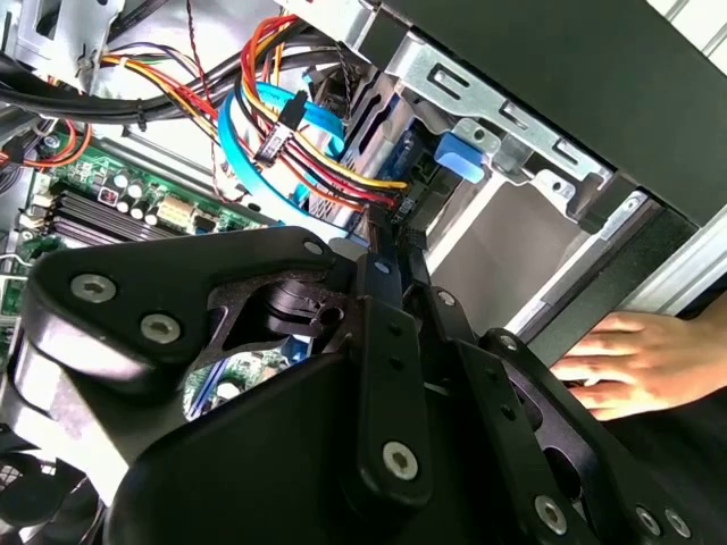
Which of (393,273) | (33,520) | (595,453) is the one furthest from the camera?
(33,520)

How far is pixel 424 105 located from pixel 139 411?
5.04 inches

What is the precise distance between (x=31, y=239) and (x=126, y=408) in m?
0.305

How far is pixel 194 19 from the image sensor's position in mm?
250

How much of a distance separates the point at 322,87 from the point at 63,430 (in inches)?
8.84

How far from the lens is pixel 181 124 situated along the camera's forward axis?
280 millimetres

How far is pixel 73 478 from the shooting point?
1.069 feet

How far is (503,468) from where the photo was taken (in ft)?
0.232

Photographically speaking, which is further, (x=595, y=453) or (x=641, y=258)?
(x=641, y=258)

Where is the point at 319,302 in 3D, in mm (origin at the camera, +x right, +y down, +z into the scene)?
(-10, 8, 111)

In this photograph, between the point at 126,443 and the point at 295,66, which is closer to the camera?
the point at 126,443

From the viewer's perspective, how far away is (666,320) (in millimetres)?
401

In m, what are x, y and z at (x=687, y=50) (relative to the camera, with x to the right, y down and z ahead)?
(0.089, -0.060, 0.122)

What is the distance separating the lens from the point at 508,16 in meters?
0.114

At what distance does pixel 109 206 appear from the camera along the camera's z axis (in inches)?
11.42

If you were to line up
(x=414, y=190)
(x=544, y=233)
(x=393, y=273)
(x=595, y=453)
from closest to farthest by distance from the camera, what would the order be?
(x=595, y=453) < (x=393, y=273) < (x=414, y=190) < (x=544, y=233)

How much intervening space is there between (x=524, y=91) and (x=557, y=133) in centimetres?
2.0

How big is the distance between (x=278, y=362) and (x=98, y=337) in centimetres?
33.4

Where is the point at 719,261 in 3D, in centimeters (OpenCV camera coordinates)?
(31.5, -0.7, 39.1)

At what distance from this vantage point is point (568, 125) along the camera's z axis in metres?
0.131

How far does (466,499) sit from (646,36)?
0.125 meters

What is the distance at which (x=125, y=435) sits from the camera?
64mm
